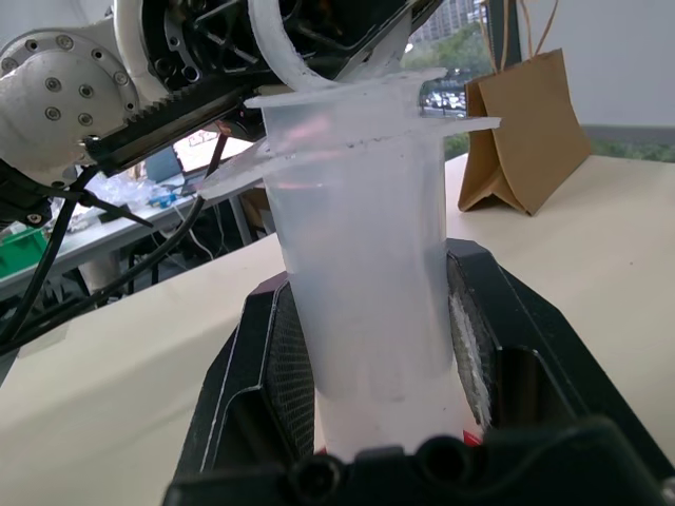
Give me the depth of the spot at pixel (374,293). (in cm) 7.9 cm
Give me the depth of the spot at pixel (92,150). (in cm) 9.5 cm
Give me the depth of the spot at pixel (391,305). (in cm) 8.0 cm
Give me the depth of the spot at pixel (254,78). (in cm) 10.7 cm
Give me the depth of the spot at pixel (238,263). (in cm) 54.9 cm
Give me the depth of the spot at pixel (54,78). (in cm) 16.9 cm
